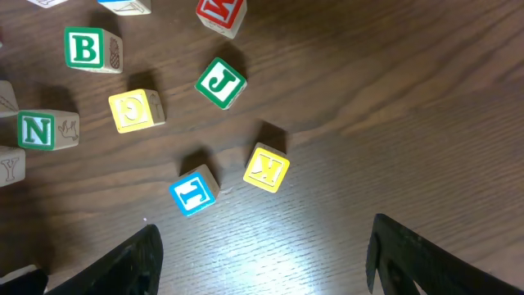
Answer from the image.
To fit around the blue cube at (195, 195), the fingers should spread 0.04 m.
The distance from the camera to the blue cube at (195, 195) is 0.22 m.
